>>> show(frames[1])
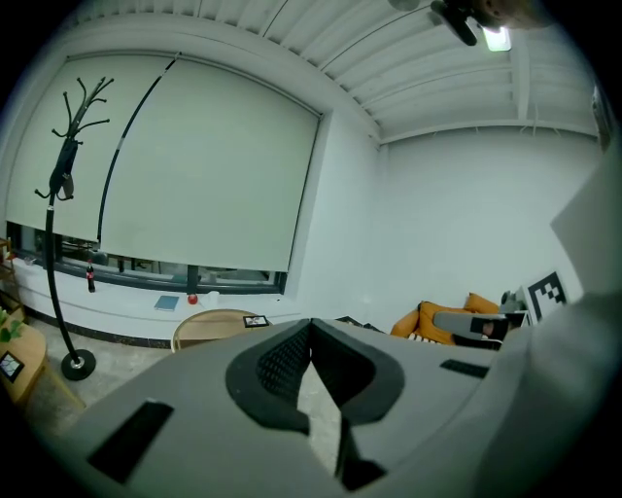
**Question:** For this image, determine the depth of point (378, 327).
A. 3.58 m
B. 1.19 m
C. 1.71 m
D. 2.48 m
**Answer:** C.

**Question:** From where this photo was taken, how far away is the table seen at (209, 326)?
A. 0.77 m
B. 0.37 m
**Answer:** A.

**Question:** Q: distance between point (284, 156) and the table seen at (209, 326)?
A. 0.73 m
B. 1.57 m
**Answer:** B.

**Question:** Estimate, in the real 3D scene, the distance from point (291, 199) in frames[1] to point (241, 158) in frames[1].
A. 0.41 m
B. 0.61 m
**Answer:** B.

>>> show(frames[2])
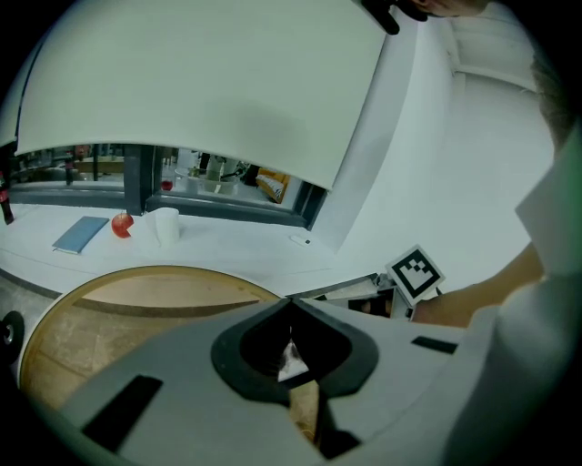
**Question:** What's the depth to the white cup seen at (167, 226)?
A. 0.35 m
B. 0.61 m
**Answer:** A.

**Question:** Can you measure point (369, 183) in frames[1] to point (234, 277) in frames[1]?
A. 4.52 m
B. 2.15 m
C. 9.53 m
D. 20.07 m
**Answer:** B.

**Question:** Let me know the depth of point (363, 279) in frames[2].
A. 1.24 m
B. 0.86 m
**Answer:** A.

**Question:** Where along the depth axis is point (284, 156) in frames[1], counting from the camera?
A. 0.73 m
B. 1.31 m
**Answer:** B.

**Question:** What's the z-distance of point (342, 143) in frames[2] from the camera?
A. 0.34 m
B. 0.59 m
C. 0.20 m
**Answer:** B.

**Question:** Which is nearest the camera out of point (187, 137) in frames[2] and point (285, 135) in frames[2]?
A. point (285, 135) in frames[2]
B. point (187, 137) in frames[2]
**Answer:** B.

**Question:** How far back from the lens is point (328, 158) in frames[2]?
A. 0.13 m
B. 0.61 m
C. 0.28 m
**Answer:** B.

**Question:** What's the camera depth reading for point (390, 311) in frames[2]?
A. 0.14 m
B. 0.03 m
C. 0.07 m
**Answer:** A.

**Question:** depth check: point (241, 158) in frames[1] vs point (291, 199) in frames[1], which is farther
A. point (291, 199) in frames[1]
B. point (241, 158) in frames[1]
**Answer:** A.

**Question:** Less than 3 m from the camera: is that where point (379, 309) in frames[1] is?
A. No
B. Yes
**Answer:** B.

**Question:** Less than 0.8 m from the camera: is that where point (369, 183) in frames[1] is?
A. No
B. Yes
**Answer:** A.

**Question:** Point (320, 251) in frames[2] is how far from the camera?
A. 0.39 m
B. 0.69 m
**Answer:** B.

